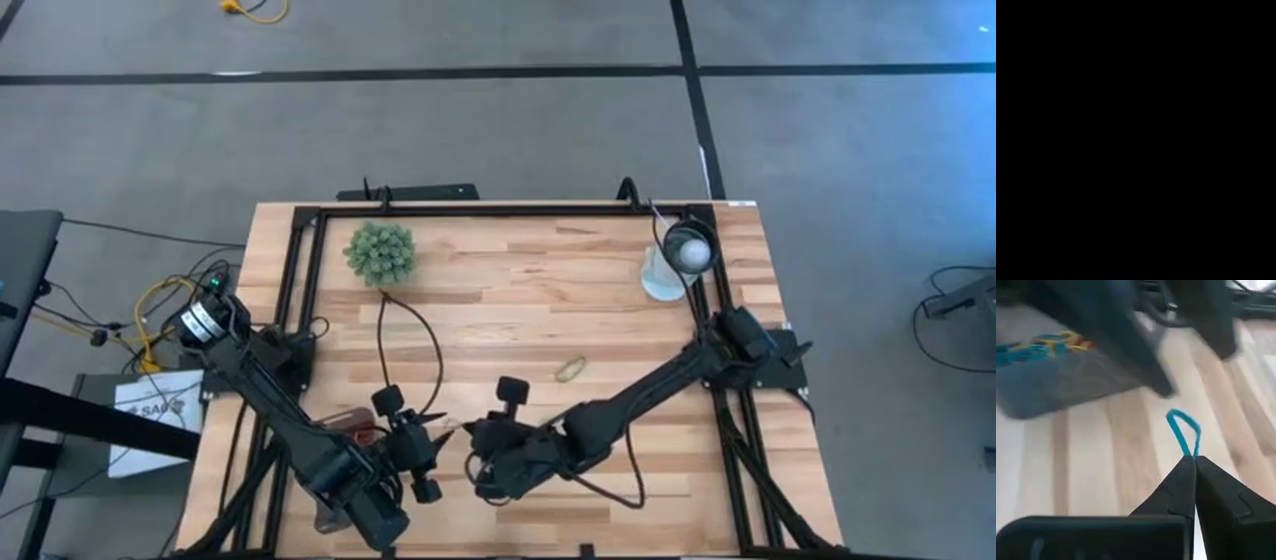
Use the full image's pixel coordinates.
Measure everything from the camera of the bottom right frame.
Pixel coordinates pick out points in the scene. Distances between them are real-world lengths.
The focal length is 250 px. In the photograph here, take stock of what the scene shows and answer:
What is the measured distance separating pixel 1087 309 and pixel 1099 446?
20.9 centimetres

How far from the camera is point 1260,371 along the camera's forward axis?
381 millimetres

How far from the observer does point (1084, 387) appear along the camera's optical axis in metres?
0.274

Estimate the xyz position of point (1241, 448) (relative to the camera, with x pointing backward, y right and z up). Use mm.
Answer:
(-293, 128, -34)

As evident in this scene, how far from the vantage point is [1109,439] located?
283 mm

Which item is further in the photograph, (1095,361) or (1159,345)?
(1159,345)

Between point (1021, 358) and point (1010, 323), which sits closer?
point (1021, 358)

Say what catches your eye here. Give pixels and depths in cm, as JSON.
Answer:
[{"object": "shallow dark grey plastic bin", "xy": [1038, 376], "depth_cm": 24.1}]

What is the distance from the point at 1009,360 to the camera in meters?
0.328

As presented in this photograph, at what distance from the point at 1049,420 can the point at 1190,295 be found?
228 millimetres

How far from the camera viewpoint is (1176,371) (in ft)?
1.178

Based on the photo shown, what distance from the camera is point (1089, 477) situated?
0.840ft

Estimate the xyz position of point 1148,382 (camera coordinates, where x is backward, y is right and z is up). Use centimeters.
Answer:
(-8.7, 0.5, 1.3)

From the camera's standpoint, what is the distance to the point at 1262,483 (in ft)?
0.878

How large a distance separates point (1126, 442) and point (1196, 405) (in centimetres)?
10.9

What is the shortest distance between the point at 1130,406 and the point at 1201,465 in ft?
0.740

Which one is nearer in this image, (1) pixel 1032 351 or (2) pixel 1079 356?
(2) pixel 1079 356

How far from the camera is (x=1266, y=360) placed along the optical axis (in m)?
0.400
